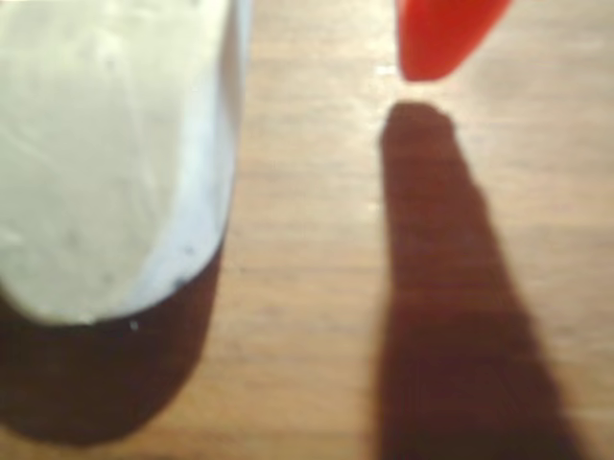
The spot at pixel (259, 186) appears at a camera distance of 69 millimeters.
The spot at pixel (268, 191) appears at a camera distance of 69 millimeters.
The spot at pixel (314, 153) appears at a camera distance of 68 millimeters.
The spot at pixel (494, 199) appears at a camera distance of 72 millimeters.
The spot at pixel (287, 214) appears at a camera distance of 69 millimeters.
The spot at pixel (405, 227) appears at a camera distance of 72 millimeters.
